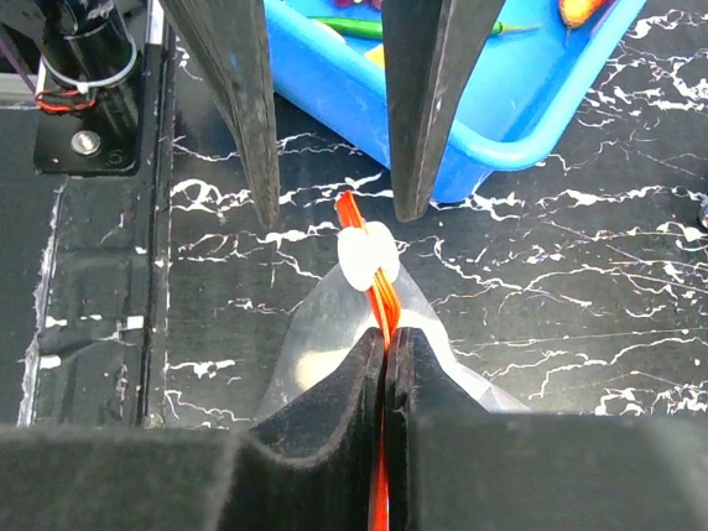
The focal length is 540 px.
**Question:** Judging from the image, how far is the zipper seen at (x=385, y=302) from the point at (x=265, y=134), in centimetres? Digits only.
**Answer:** 5.0

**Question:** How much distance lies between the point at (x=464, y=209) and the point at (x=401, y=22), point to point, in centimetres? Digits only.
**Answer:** 30.2

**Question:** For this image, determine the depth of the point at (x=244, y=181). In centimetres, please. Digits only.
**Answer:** 43.2

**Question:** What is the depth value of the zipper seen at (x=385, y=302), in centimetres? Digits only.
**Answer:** 13.5

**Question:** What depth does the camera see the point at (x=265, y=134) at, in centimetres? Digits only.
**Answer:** 13.2

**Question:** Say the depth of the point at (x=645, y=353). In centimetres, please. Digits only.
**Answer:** 40.9

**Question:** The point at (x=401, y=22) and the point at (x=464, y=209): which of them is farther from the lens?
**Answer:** point at (x=464, y=209)

